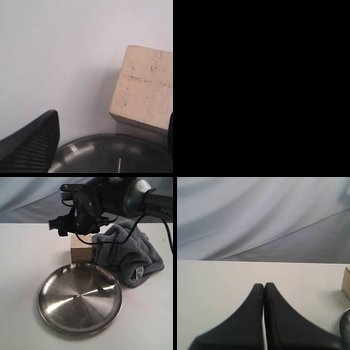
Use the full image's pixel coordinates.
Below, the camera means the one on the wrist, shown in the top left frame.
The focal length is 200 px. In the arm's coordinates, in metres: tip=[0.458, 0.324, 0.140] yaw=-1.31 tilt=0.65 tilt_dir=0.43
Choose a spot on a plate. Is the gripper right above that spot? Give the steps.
Plate: at (116, 160)
Where the gripper would land: (123, 136)
Offset right in the image ≈ -0.011 m
Offset up in the image ≈ -0.028 m
Image right, in the arm's axes = (cos(yaw), sin(yaw)) = (cos(-1.31), sin(-1.31)) = (0.258, -0.966)
Image up, in the arm's axes = (-sin(yaw), cos(yaw)) = (0.966, 0.258)
Move = offset right * image right + offset up * image up = -0.011 * (0.258, -0.966) + (-0.028) * (0.966, 0.258) = (-0.030, 0.003) m
New position = tip + move = (0.458, 0.324) + (-0.030, 0.003) = (0.428, 0.327) m
Distance to move = sqrt((-0.030)^2 + 0.003^2) = 0.030 m
Lined up (within 0.02 m)? 0.030 >= 0.02, so no
